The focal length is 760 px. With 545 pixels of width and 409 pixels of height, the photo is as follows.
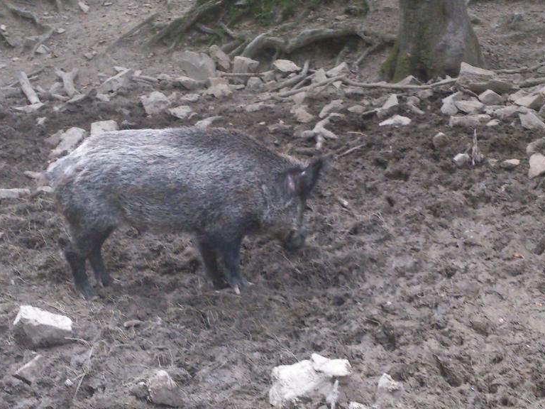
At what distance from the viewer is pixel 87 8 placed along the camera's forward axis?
1202cm

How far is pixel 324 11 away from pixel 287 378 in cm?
691

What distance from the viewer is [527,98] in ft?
22.4

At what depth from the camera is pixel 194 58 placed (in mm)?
9234

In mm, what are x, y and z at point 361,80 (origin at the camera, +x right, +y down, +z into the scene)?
(969, -1348, 8301)

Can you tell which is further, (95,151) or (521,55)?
(521,55)

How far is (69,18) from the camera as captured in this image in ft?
38.8

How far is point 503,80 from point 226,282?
3778 millimetres

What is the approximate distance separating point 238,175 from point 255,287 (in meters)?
0.74

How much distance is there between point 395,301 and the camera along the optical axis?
15.0ft

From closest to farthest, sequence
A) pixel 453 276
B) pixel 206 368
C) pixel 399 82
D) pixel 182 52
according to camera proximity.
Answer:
pixel 206 368 < pixel 453 276 < pixel 399 82 < pixel 182 52

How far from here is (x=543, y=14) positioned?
9093 millimetres

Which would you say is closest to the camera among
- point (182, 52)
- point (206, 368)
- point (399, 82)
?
point (206, 368)

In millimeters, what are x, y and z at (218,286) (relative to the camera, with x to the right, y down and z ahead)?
(-355, 536, 4971)

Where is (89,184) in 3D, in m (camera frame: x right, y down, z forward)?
(-1.14, -0.12, 4.69)

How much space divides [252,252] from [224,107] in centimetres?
285

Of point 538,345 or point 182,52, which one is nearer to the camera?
point 538,345

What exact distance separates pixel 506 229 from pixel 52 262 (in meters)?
3.09

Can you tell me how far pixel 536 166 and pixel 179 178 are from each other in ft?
9.05

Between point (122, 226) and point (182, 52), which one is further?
point (182, 52)

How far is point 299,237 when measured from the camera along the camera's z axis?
5.16m

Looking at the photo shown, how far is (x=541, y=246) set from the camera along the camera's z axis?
196 inches

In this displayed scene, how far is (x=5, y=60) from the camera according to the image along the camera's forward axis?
1083 centimetres
